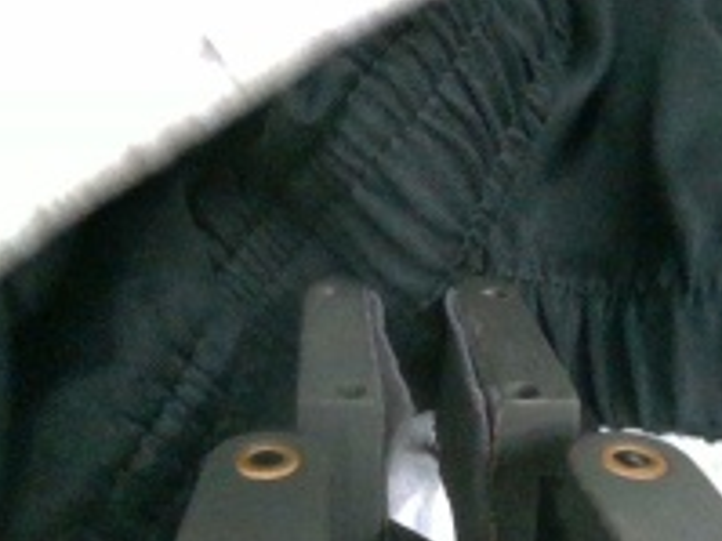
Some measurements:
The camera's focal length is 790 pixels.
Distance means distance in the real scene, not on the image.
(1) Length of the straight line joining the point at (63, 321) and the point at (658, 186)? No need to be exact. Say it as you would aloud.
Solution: Eleven centimetres.
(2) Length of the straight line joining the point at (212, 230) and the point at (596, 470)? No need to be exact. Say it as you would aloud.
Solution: Nine centimetres.
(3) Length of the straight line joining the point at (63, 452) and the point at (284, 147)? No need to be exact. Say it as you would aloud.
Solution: Six centimetres.
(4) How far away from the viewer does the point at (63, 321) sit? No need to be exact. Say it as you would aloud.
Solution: Thirteen centimetres.
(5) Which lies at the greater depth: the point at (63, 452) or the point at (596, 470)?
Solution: The point at (63, 452).
